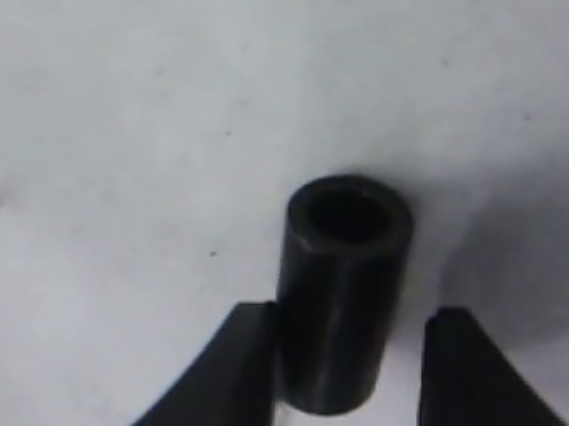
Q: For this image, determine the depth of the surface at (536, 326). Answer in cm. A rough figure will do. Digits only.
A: 12
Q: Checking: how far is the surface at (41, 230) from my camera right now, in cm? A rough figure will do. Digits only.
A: 16
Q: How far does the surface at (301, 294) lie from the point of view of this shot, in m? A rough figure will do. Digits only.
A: 0.11
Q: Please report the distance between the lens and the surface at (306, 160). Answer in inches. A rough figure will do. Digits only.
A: 5
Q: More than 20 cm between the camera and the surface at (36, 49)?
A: No
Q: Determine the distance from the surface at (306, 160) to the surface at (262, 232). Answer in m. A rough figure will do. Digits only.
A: 0.02
